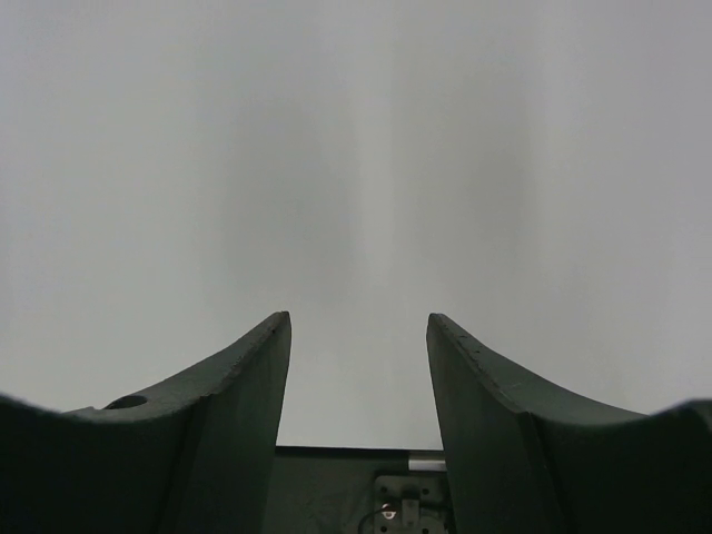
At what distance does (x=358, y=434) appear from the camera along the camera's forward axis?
428 millimetres

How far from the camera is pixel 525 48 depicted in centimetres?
39.2

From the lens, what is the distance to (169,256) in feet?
1.42

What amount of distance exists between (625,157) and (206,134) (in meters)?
0.39

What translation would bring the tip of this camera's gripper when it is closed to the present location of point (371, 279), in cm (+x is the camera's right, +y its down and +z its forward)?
(1.1, -0.7, 26.8)

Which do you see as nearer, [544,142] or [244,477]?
[244,477]

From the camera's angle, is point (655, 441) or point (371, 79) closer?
point (655, 441)

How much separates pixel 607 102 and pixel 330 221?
0.27 m

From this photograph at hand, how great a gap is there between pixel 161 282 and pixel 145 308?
0.03 meters

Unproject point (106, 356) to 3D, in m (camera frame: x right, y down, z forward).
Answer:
(-0.264, 0.090, 0.447)

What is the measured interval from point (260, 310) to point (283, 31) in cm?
26.8

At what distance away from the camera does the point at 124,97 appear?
16.85 inches

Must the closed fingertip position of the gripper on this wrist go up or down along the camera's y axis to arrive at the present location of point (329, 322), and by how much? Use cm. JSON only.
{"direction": "down", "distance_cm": 3.4}

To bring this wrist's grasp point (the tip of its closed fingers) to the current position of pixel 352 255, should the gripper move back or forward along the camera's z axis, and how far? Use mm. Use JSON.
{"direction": "forward", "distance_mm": 268}

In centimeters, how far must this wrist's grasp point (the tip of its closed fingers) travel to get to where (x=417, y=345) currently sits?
27.9

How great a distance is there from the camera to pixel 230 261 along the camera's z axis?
1.405ft

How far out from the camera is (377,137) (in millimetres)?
408

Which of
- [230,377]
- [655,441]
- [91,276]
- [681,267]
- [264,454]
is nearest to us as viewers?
[655,441]

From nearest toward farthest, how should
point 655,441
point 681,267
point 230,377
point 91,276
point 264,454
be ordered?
point 655,441
point 230,377
point 264,454
point 681,267
point 91,276

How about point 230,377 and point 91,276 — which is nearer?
point 230,377

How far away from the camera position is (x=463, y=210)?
1.330 ft

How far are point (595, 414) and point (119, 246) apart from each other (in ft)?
1.54

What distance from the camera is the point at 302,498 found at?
1.425 feet

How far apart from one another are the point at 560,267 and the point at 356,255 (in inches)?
7.46

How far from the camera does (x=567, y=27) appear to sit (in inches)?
15.25

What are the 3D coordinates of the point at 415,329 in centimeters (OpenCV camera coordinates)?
(5.2, 5.7, 41.6)

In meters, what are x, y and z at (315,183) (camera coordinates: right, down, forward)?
(-0.044, -0.083, 0.416)
